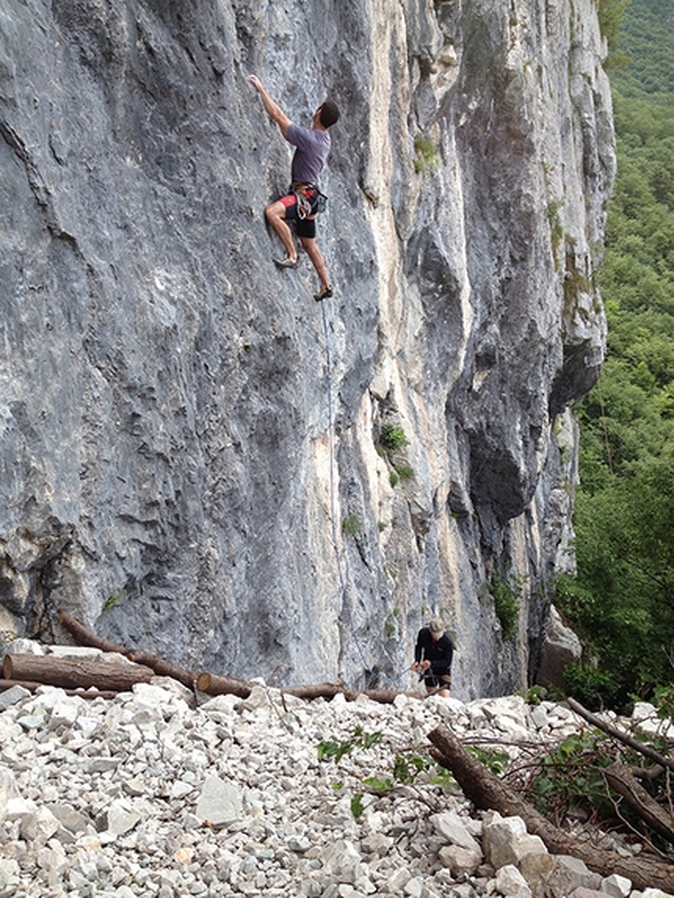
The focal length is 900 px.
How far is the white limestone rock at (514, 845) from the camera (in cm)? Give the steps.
Opposite edges: (482, 848), (546, 848)
Actual size ≈ 26.2 cm
Size in the image = 546 − 482 = 64 px
Depth = focal length × actual size ÷ size in the image = 900 × 26.2 ÷ 64 = 368.4 cm
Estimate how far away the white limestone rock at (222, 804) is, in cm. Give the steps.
Opposite edges: (218, 777), (218, 827)
Actual size ≈ 23.4 cm
Size in the image = 827 − 777 = 50 px
Depth = focal length × actual size ÷ size in the image = 900 × 23.4 ÷ 50 = 421.2 cm
